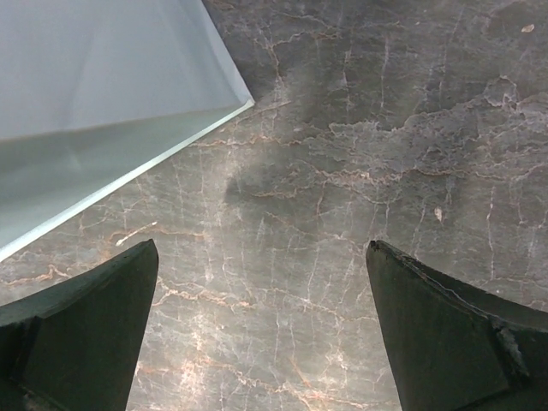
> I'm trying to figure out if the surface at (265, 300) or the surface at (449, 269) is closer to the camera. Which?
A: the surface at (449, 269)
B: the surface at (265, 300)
A
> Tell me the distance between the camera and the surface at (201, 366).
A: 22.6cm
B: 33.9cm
A
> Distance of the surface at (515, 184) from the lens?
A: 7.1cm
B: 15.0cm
B
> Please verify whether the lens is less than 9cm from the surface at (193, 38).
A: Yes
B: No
B
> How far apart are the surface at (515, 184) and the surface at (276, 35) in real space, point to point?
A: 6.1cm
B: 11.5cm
B
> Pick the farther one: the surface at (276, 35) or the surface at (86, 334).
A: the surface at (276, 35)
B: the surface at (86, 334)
A
